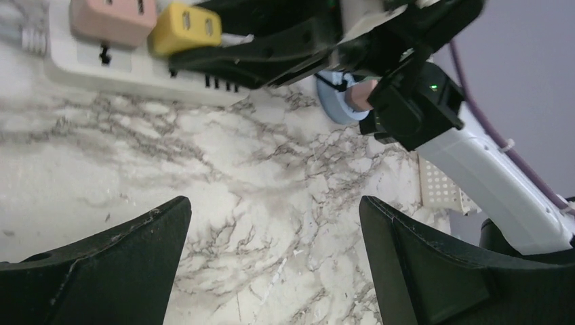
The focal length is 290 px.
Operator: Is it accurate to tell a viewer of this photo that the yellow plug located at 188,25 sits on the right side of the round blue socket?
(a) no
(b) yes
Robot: a
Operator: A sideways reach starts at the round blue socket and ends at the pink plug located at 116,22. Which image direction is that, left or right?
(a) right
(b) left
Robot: b
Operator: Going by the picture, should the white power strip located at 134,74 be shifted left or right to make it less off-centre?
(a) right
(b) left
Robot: a
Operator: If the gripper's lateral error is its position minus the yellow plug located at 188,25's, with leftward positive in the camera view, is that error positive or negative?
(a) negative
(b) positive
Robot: a
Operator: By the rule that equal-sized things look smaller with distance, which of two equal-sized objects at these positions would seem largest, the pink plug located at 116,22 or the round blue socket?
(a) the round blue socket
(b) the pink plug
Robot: b
